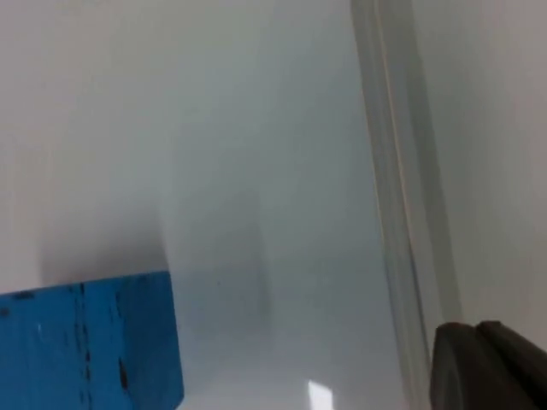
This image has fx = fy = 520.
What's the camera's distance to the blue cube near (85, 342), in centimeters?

It's 15.2 centimeters away.

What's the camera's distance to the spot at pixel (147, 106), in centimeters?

It's 21.3 centimeters away.

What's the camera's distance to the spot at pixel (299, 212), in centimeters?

It's 20.1 centimeters away.

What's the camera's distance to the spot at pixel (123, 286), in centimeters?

It's 15.9 centimeters away.

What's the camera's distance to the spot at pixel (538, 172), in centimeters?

It's 19.6 centimeters away.

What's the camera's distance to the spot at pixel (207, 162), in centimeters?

It's 20.7 centimeters away.

